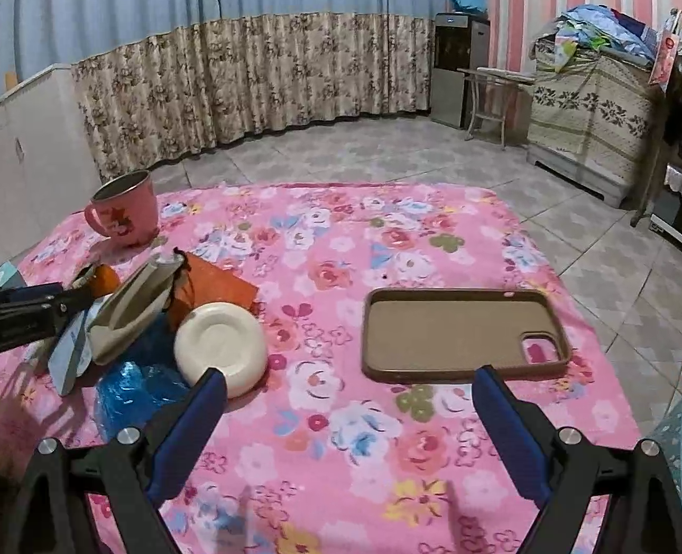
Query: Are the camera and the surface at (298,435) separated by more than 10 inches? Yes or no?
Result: No
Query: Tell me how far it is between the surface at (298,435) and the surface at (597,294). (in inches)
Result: 45.0 inches or so.
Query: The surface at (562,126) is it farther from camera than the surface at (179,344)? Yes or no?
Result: Yes
